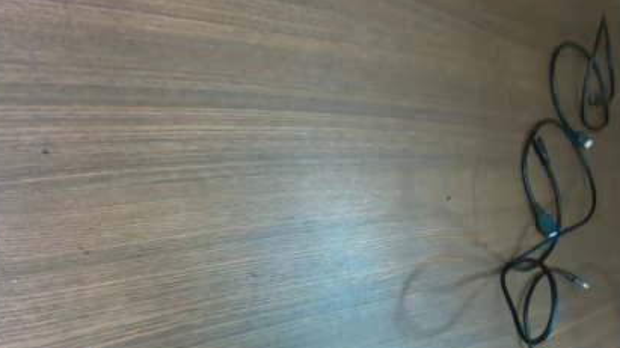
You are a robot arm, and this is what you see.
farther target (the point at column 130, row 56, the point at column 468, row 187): The point at column 468, row 187
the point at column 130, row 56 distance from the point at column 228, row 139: 86 mm
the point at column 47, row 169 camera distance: 306 mm
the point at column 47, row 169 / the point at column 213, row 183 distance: 106 mm
